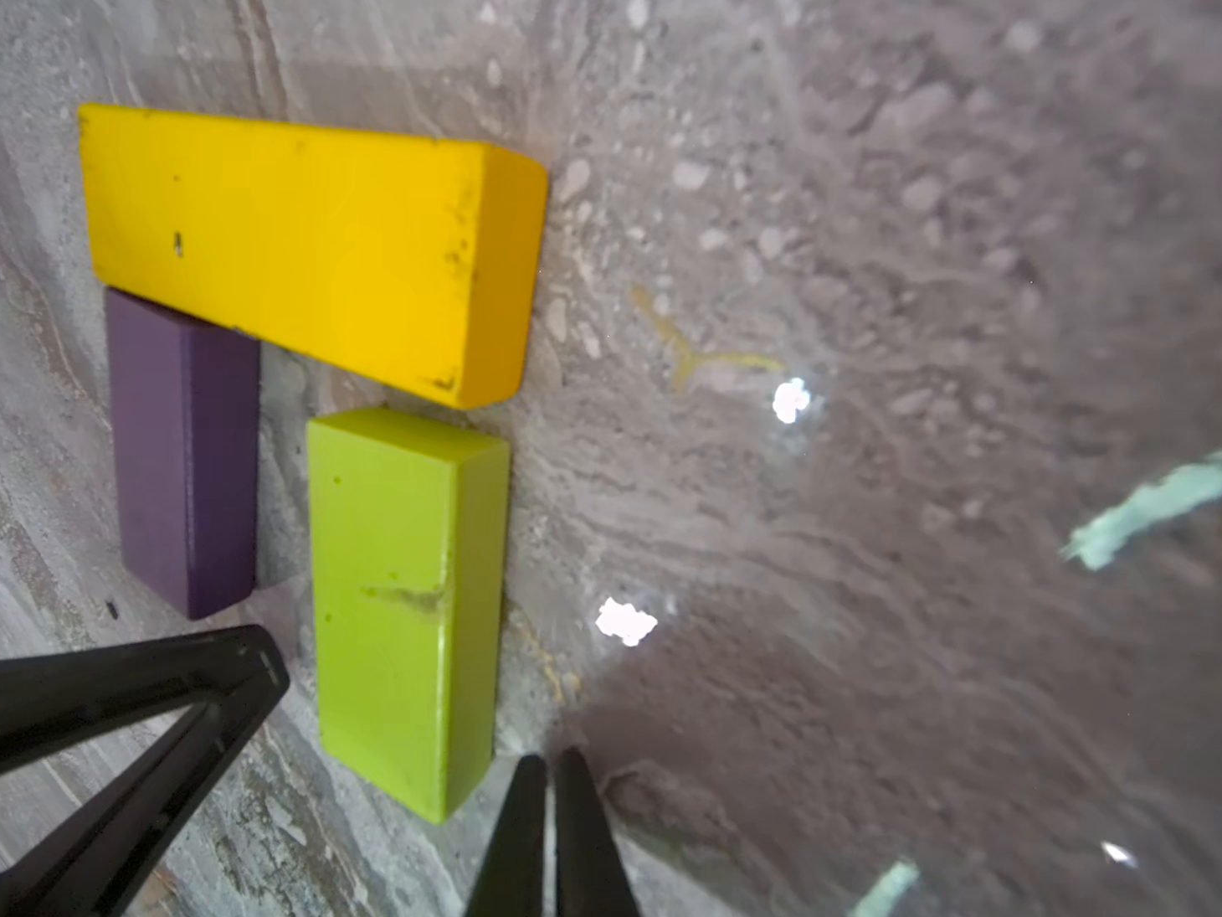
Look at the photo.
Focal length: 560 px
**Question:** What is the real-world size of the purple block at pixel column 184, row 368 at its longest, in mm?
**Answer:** 60 mm.

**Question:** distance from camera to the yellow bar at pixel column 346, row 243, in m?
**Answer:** 0.076 m.

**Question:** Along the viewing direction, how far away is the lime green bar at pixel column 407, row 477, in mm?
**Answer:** 80 mm.

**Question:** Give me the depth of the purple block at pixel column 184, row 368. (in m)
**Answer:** 0.102 m.

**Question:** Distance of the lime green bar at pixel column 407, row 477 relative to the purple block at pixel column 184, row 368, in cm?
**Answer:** 5.3 cm.

